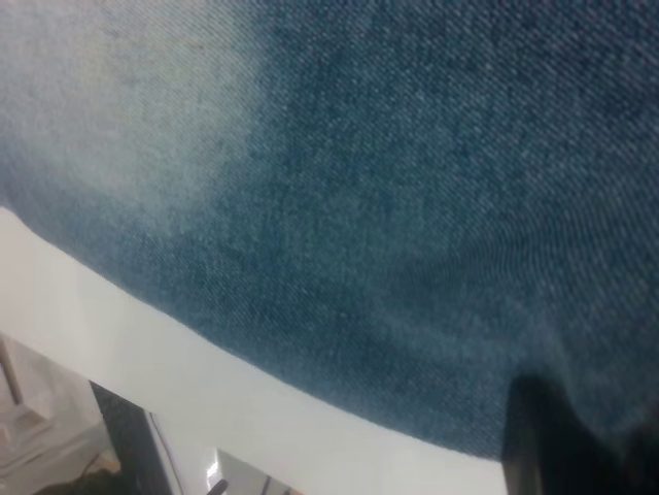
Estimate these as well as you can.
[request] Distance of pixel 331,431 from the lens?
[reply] Approx. 17.4 cm
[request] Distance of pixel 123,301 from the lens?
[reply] Approx. 21.7 cm
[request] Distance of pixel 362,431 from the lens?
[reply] Approx. 16.5 cm
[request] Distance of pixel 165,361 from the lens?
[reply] Approx. 21.5 cm
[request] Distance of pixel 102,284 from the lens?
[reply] Approx. 22.2 cm
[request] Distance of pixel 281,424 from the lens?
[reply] Approx. 18.7 cm
